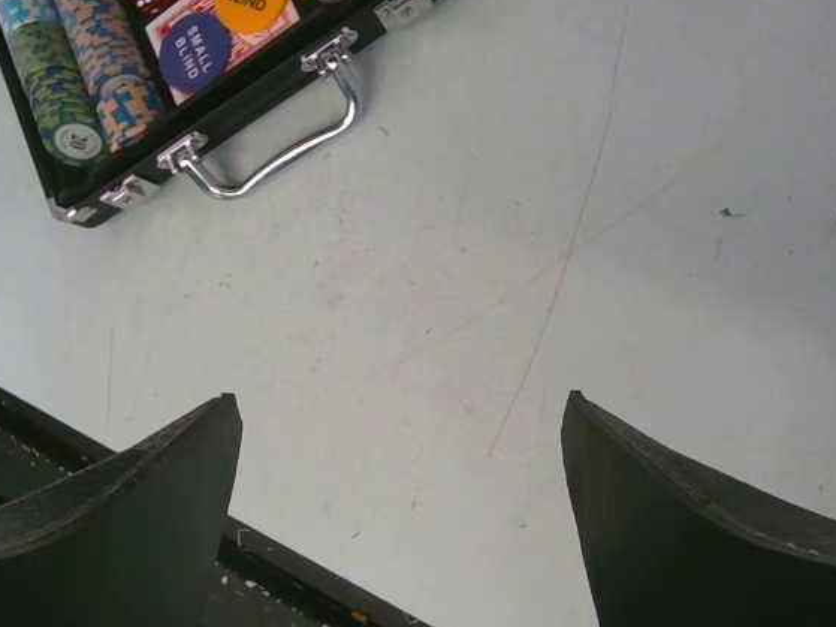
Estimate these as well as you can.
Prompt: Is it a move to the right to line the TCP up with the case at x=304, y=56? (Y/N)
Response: N.

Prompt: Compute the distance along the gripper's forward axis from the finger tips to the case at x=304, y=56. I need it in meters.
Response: 0.254

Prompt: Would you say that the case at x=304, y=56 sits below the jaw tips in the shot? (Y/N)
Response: N.

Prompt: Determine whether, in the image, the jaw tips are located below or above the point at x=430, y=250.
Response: Below.

